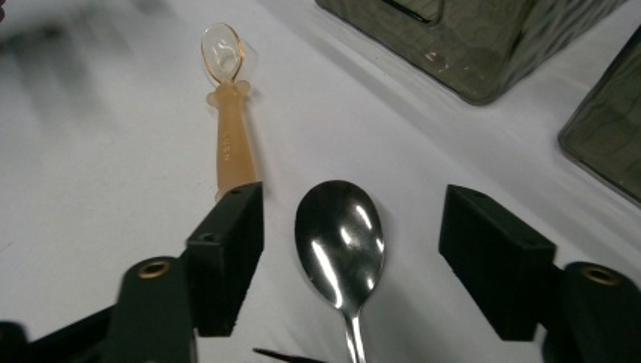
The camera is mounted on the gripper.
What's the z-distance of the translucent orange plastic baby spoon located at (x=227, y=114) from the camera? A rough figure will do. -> 18 centimeters.
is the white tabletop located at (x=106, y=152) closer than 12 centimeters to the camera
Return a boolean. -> False
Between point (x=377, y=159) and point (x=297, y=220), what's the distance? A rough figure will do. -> 5 centimeters.
